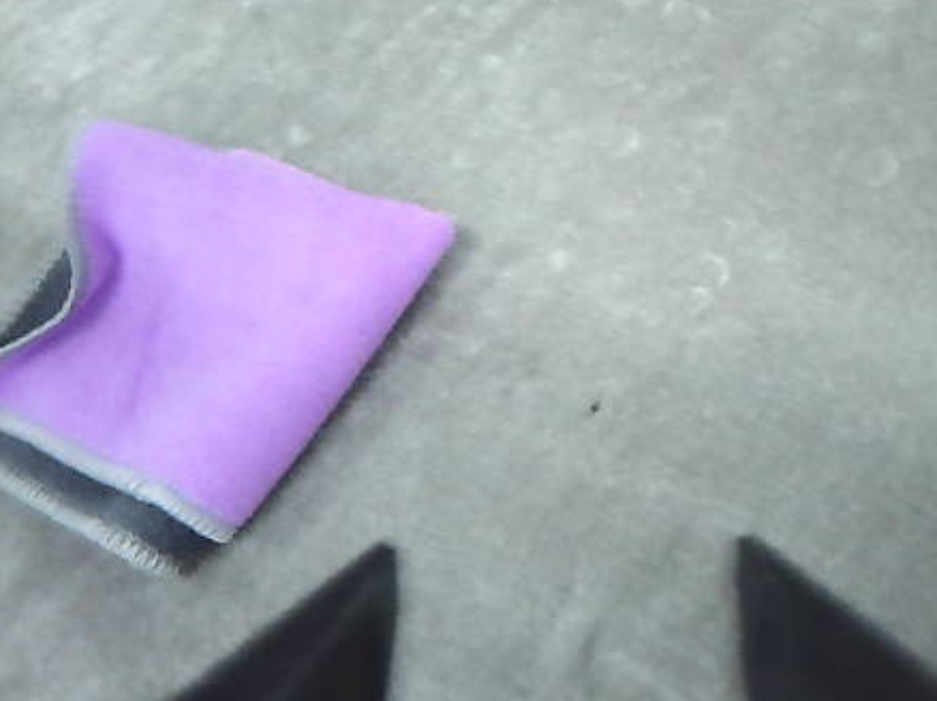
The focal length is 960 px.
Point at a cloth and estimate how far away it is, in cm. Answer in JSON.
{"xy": [212, 332], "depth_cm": 31.2}
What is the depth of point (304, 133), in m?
0.368
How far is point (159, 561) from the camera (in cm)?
27.9
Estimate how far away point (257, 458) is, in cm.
28.4
